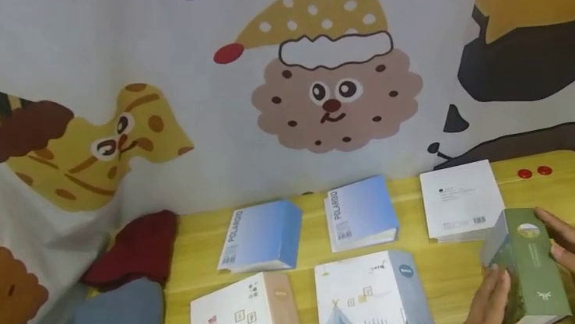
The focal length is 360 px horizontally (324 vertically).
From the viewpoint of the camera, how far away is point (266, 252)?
64.4cm

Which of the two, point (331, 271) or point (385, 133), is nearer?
point (331, 271)

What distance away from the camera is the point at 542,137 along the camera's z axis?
0.682 m

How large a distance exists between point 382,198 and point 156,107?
1.326 feet

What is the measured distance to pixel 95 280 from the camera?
68.4cm

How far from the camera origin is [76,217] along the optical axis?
0.663 meters

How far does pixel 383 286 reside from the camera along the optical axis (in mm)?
533

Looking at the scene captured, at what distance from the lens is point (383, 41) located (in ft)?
1.700

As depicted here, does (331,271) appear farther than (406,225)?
No

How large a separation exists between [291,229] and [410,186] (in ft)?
0.890

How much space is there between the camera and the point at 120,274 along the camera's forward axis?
68.5cm

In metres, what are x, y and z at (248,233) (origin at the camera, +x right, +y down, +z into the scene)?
(-0.072, 0.148, 0.694)

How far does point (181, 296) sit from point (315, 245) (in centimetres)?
24.4

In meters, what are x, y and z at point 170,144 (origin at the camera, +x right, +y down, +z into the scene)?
(-0.183, -0.028, 0.649)

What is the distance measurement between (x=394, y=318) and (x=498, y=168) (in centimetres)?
44.6

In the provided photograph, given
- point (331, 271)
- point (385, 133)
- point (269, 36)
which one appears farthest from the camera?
point (385, 133)

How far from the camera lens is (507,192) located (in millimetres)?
669

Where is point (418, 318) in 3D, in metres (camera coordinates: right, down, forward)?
(0.188, 0.254, 0.484)

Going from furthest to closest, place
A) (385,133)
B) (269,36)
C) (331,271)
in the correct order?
1. (385,133)
2. (331,271)
3. (269,36)

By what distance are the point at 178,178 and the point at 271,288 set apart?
0.276 metres

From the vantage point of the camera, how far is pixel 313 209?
2.440 ft

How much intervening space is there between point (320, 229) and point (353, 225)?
0.074m
